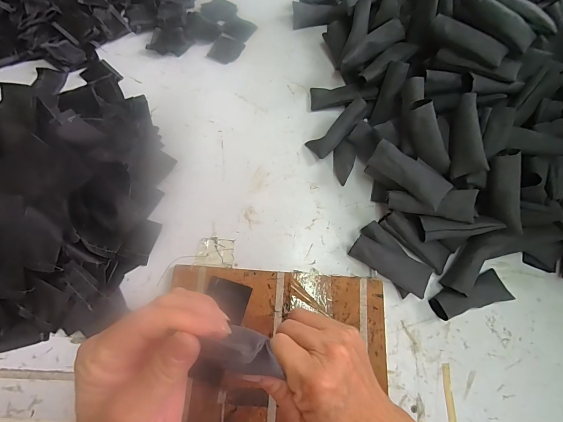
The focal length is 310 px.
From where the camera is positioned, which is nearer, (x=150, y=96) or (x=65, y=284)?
(x=65, y=284)

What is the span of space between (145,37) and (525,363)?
75.4 centimetres

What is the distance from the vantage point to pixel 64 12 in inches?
20.24

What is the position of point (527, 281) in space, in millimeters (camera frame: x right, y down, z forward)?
(339, 97, 424)

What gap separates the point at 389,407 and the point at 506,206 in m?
0.305

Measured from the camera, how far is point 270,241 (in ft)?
1.405

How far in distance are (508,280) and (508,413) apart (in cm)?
16.2

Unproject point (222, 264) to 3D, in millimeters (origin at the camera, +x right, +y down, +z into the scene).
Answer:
(-80, 72, 412)

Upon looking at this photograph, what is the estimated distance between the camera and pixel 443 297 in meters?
0.400

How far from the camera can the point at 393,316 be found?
0.402 m

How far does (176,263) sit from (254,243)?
0.107m

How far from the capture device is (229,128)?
49.0 centimetres

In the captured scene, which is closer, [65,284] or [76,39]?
[65,284]

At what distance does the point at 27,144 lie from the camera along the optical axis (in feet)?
1.126

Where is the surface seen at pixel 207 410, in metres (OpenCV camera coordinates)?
(-0.083, 0.224, 0.345)

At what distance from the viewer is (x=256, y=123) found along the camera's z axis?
19.63 inches

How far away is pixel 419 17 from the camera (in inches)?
18.46

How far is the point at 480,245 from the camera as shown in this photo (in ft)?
1.314

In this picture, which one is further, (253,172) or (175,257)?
(253,172)

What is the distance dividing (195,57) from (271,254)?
372 mm

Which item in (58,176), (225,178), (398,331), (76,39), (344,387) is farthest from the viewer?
(76,39)

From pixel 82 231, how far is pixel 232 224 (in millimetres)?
187

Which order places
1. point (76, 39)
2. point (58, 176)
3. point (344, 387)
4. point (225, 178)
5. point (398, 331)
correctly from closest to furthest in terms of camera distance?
point (344, 387), point (58, 176), point (398, 331), point (225, 178), point (76, 39)
